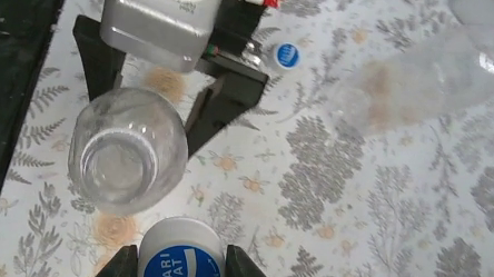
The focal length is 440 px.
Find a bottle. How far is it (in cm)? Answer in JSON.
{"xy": [465, 65], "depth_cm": 30.8}
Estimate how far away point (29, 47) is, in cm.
40.7
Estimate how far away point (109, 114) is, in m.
0.187
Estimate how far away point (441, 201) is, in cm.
49.2
